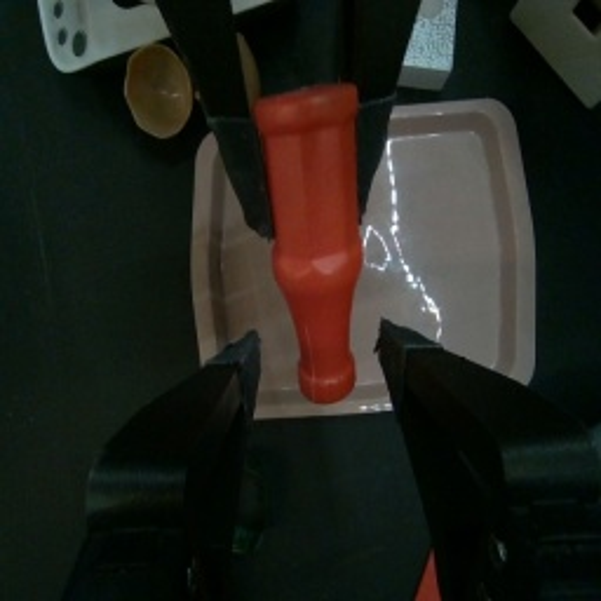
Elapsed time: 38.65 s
What's the distance from my viewpoint to point (252, 275) (centimetres)? Number only. 26.2
So how far is point (48, 235) from point (412, 273) (centimetres)? Number only. 26.6
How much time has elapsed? 38.65 seconds
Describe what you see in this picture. Dark gripper fingers hold a red bottle-shaped object above a pale tray on a dark surface, with a few other items near the edges.
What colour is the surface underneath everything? The surface is very dark, close to black.
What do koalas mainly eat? Koalas mainly eat eucalyptus leaves.
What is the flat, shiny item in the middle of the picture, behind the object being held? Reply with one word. Tray
